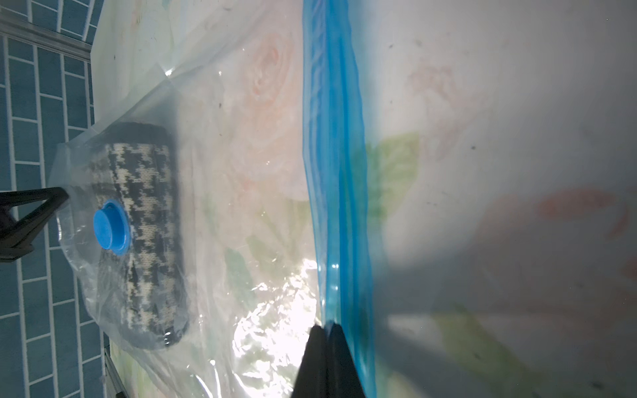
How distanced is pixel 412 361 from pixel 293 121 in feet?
0.371

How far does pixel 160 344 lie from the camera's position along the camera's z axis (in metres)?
0.201

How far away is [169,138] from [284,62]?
151 mm

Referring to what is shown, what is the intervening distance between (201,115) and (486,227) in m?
0.197

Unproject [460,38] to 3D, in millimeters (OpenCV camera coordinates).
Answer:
(45, -50, 72)

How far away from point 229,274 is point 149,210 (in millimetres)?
100

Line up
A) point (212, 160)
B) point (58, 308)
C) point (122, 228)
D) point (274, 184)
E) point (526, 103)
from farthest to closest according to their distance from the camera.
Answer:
point (58, 308)
point (122, 228)
point (212, 160)
point (274, 184)
point (526, 103)

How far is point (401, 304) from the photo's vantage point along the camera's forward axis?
0.087 m

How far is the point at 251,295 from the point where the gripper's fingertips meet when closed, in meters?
0.070

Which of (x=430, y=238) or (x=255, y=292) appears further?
(x=255, y=292)

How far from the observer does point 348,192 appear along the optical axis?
0.315 ft

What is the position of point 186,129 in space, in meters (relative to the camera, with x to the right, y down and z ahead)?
(-0.118, -0.062, 0.195)

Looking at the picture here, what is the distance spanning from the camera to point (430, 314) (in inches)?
3.18

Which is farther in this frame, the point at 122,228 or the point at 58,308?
the point at 58,308

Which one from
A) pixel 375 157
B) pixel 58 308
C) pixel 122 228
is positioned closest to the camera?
pixel 375 157

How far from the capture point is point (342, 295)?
0.099 meters

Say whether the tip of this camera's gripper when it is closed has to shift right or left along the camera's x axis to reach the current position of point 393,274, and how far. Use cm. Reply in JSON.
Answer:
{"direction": "right", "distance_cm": 2.8}

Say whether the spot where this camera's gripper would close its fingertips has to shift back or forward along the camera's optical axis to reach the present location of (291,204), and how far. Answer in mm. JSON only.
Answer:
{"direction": "forward", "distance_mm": 27}

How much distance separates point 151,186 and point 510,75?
0.801 feet

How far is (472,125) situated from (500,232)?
32 mm

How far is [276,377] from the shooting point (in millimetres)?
136

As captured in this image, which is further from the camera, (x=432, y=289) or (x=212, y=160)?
(x=212, y=160)

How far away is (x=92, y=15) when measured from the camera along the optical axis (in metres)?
0.495

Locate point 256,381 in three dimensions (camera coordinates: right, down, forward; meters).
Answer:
(-0.043, 0.109, 0.148)

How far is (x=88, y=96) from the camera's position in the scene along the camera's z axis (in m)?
0.575

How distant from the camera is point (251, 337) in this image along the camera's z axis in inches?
5.88

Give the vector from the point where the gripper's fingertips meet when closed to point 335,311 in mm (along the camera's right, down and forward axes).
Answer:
(6, -5, 7)
